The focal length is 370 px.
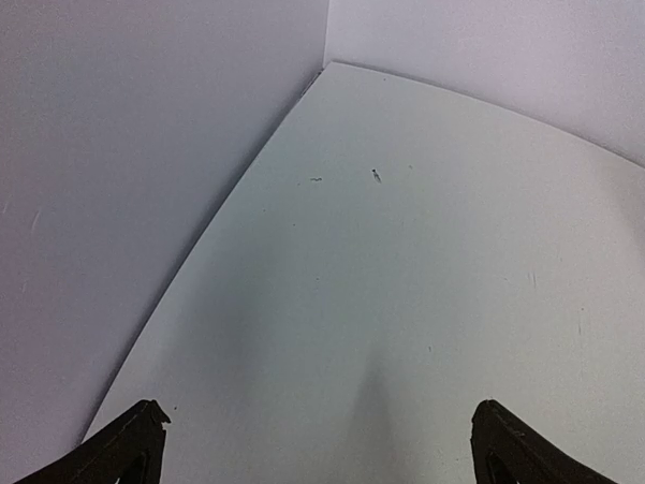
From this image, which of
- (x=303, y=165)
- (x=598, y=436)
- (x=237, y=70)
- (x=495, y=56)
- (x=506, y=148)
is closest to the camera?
(x=598, y=436)

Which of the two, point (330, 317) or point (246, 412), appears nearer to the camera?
point (246, 412)

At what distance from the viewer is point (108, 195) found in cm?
13.3

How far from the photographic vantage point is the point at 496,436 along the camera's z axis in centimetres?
7.9

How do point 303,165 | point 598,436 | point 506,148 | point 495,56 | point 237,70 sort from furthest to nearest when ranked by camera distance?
1. point 495,56
2. point 506,148
3. point 303,165
4. point 237,70
5. point 598,436

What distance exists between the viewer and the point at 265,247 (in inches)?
8.59

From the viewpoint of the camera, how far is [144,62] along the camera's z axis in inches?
4.97

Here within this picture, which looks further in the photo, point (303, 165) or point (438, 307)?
point (303, 165)

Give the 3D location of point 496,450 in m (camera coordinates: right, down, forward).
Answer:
(0.045, 0.054, 0.077)

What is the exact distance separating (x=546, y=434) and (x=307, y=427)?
12.8cm

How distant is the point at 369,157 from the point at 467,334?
157 millimetres

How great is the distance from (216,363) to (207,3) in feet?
0.594

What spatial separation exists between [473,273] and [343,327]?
9.3 cm

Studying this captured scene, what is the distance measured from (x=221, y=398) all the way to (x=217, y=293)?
6.0 cm

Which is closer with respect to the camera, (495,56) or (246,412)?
(246,412)

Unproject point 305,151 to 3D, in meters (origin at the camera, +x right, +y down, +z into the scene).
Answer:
(-0.013, -0.070, 0.280)

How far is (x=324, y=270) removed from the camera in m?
0.211

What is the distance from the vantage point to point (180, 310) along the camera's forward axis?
0.608 ft

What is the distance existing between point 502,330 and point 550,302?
48 millimetres

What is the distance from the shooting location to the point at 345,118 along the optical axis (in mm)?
317

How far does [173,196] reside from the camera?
185mm

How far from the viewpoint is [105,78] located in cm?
10.9

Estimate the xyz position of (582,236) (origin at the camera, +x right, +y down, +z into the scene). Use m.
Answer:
(0.213, -0.004, 0.248)
